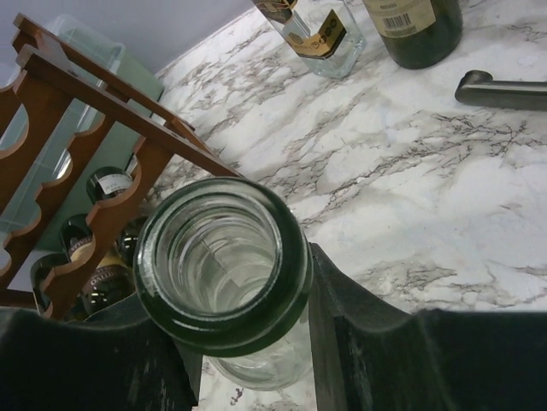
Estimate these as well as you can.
The camera is separated from pixel [419, 244] by 29 cm.
The z-distance from the camera to pixel [282, 270] is 8 cm.
The camera depth at pixel [374, 200] is 33 cm.
A string stretched from pixel [404, 306] to pixel [419, 244] would measure 5 cm.
